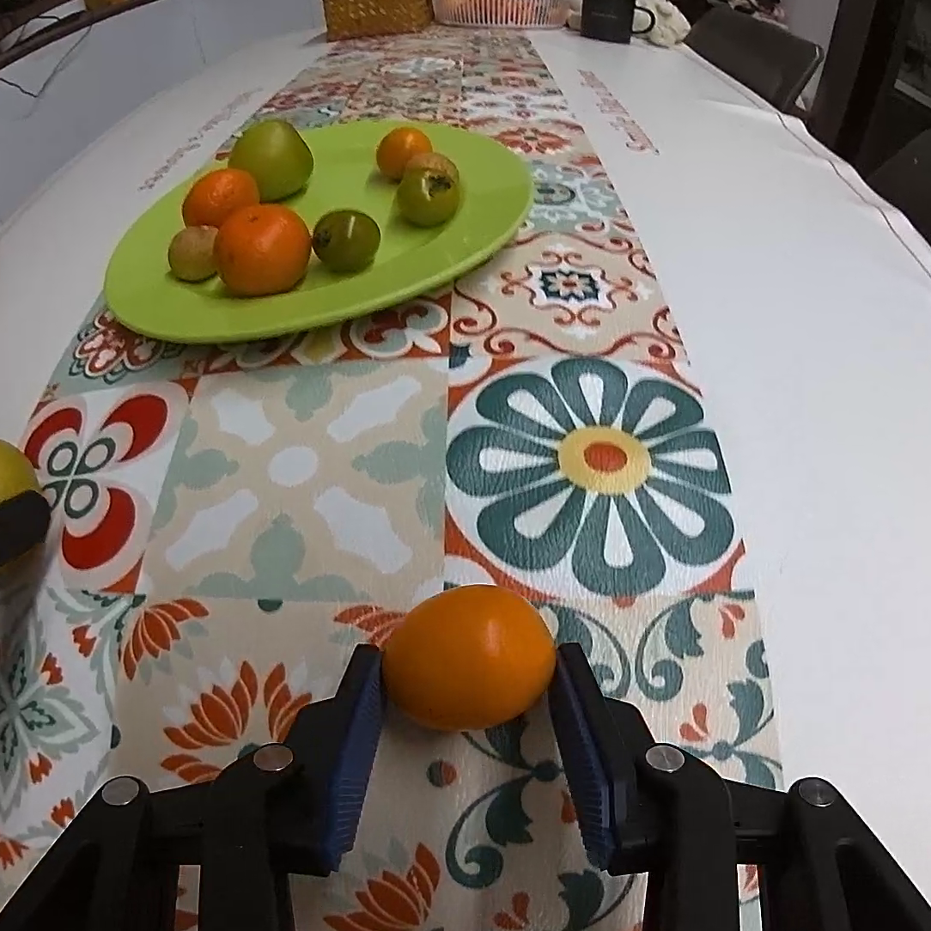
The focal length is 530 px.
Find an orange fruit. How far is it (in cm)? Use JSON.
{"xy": [471, 668], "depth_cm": 10.0}
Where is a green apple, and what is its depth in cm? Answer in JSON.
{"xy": [271, 149], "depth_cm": 21.1}
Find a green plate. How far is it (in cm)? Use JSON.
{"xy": [151, 303], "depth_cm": 18.6}
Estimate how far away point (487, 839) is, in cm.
11.1
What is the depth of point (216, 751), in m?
0.120
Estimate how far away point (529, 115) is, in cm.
32.2
